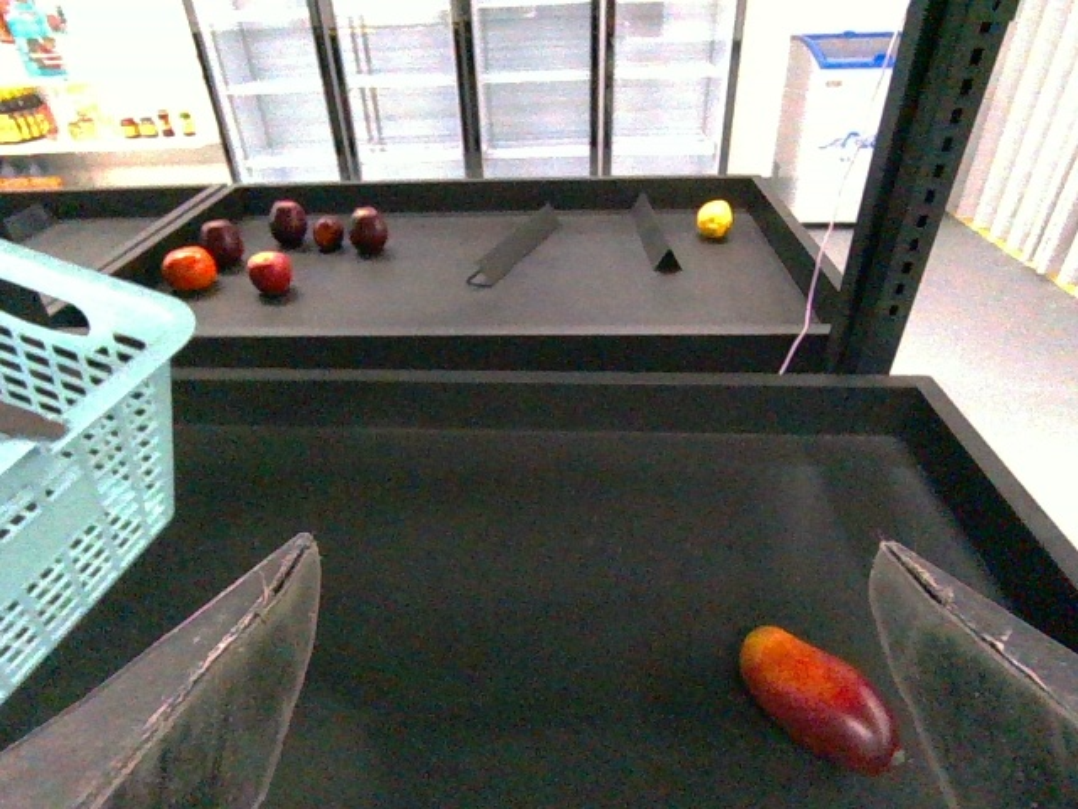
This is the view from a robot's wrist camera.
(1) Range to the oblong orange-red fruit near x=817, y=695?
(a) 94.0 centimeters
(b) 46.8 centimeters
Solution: (b) 46.8 centimeters
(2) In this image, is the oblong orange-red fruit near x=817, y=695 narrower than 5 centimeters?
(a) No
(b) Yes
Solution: (a) No
